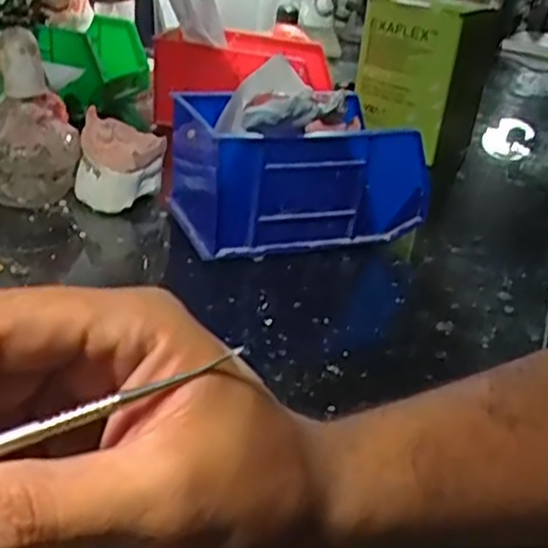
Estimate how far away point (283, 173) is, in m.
0.483
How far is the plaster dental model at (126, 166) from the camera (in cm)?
54.6
